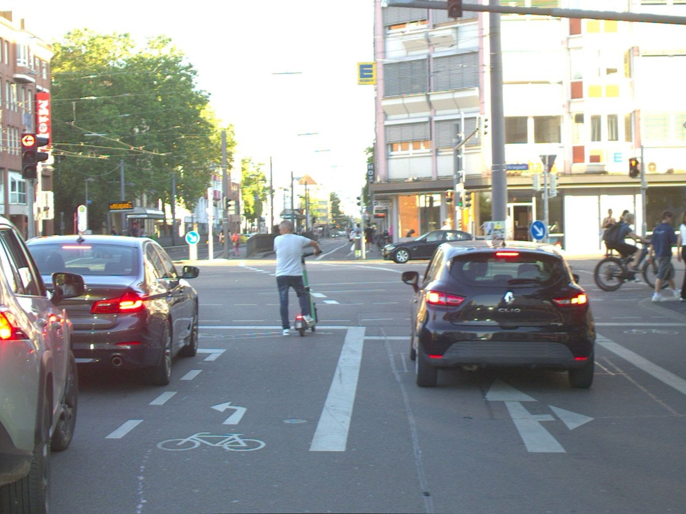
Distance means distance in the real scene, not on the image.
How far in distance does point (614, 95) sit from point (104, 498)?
62603mm

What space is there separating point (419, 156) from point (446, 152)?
185 centimetres

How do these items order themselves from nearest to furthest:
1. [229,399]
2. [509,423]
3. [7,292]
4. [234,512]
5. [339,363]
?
1. [7,292]
2. [234,512]
3. [509,423]
4. [229,399]
5. [339,363]

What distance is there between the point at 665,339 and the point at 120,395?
9529mm

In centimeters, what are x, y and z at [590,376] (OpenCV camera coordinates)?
(236, 113, 1407)

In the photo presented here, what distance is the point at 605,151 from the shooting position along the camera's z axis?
227 feet

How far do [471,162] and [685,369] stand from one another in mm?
50118

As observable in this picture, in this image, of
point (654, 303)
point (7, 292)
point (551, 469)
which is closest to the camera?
point (7, 292)

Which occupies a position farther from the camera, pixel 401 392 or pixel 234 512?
pixel 401 392

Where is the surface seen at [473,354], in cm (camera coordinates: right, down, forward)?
(123, 92, 1386)

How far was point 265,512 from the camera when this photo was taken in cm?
833

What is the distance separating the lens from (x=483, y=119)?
6933cm

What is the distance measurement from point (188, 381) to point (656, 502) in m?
7.47

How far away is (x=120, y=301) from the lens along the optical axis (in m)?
13.5

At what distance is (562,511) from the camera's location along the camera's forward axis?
835cm

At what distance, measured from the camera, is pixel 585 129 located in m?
75.4

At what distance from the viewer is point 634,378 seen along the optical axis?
15940 mm

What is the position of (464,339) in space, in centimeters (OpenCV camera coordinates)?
(114, 77, 1379)

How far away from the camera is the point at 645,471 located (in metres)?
9.73

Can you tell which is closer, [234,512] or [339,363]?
[234,512]

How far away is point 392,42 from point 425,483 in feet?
214

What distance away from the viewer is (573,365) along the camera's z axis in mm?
13839

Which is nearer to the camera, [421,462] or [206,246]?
[421,462]
